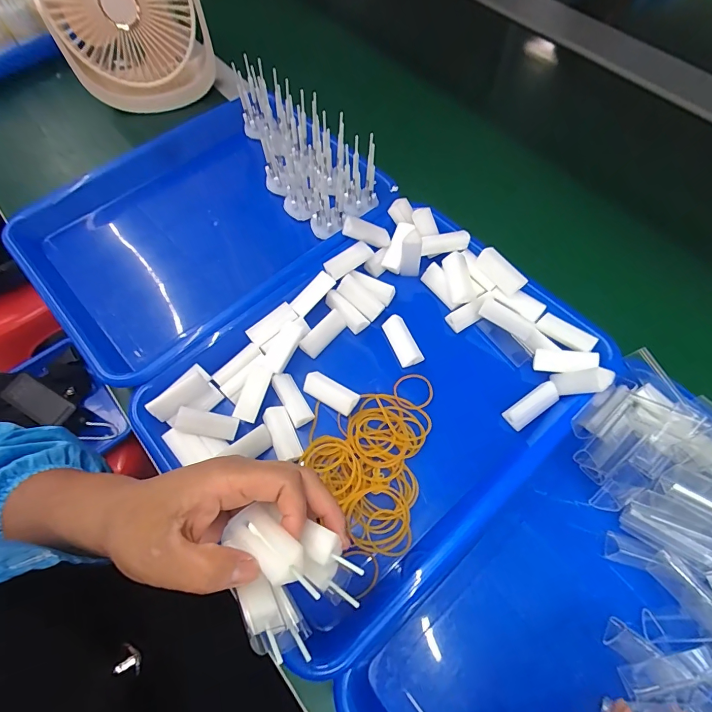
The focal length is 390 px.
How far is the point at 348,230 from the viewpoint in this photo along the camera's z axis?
35.4 cm

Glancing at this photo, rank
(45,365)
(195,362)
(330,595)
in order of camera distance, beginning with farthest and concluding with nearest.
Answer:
(45,365) → (195,362) → (330,595)

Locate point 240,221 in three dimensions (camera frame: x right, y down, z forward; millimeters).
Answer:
(-124, -143, 412)

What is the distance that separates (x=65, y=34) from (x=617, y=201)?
171.6 cm

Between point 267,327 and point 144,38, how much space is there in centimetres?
36.0

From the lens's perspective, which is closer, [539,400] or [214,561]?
[214,561]

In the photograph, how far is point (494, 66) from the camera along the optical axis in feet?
4.005

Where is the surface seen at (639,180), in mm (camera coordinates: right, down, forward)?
(945, -586, 1308)

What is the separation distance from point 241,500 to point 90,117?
0.552 m

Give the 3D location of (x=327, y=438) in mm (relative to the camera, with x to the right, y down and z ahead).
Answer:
(-23, 65, 303)

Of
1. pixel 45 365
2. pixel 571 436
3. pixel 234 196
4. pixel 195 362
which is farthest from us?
pixel 45 365

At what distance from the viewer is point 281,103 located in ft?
1.406

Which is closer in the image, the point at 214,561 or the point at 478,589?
the point at 214,561

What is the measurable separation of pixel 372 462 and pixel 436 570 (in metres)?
0.087

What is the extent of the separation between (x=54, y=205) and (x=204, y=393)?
26.8 cm

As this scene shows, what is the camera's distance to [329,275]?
0.350m

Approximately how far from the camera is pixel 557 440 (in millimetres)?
289

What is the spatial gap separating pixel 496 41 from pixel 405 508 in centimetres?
139.7

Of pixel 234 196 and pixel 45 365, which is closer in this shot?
pixel 234 196

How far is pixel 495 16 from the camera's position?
108.3cm

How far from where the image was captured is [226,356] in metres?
0.331

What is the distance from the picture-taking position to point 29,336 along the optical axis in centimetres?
77.7

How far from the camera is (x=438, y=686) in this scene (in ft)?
0.805
